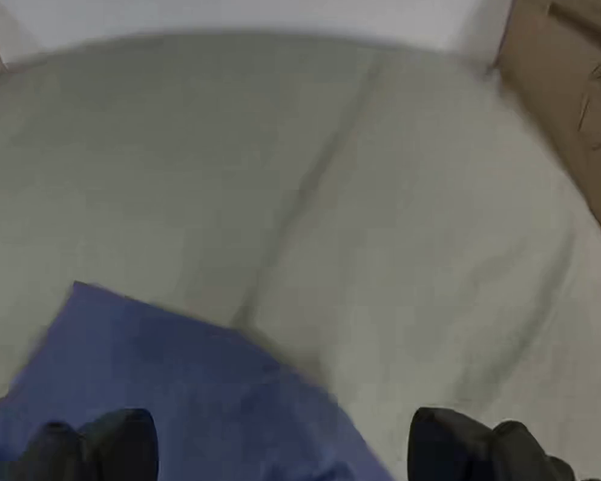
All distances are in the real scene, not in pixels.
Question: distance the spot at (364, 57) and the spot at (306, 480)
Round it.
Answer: ~27 inches

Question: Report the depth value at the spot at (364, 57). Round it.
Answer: ~25 inches

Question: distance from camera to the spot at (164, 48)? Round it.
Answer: ~27 inches

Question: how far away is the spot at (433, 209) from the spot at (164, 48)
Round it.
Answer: ~28 inches

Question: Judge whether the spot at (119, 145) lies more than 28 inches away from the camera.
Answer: no

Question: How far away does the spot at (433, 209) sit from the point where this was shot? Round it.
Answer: ~13 inches

